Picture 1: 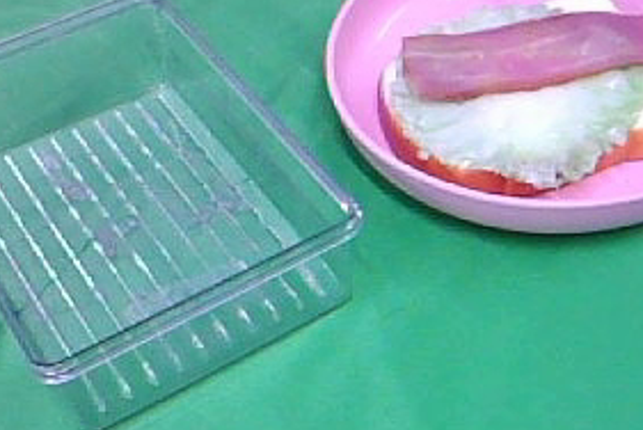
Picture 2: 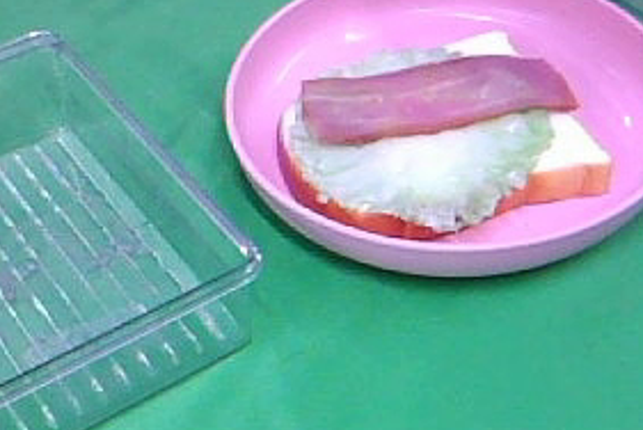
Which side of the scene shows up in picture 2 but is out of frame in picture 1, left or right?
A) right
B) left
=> A)
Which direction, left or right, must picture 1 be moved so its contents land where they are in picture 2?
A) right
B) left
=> B)
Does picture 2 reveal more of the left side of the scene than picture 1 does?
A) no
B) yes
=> A)
